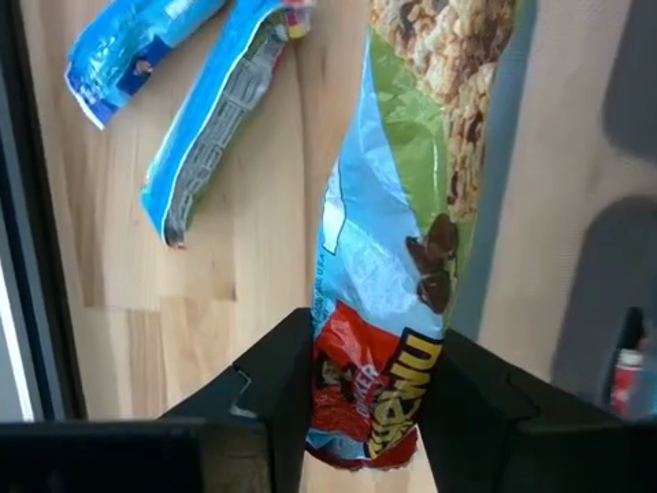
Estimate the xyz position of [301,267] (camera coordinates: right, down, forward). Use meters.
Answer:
(-0.014, 0.011, 0.238)

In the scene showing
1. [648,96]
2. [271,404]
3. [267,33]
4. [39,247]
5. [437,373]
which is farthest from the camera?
[39,247]

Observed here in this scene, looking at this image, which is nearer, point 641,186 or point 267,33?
point 267,33

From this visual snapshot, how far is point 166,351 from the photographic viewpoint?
0.256 meters

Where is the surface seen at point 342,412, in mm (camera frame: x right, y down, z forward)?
(3, 32, 86)

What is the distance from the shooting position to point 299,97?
0.211 meters

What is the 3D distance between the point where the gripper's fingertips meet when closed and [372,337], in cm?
2.9

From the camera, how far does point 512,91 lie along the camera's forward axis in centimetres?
20.9

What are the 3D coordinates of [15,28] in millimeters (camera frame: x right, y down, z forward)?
(-143, -100, 199)

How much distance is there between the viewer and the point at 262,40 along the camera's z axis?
0.595 ft

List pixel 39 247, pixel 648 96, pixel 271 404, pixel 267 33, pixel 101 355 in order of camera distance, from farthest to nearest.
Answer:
pixel 101 355
pixel 39 247
pixel 648 96
pixel 267 33
pixel 271 404

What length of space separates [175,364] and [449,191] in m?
0.228

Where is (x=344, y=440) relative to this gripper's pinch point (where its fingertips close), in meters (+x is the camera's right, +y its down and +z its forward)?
(-0.005, 0.018, -0.022)

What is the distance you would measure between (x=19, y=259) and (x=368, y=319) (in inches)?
8.72

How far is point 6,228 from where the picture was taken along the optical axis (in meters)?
0.217

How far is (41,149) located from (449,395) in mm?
230

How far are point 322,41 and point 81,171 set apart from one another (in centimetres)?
13.7

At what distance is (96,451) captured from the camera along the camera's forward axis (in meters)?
0.034

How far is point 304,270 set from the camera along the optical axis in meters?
0.239

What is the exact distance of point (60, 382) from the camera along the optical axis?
0.828 ft

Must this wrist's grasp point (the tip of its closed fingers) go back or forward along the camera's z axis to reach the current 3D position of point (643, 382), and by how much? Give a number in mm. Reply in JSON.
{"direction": "forward", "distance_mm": 63}

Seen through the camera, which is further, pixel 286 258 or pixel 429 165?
pixel 286 258

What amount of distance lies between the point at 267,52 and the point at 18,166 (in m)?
0.133

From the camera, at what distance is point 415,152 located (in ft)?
0.248

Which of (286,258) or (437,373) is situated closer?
(437,373)

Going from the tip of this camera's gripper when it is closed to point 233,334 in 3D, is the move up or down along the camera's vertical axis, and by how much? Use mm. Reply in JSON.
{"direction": "down", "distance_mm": 30}
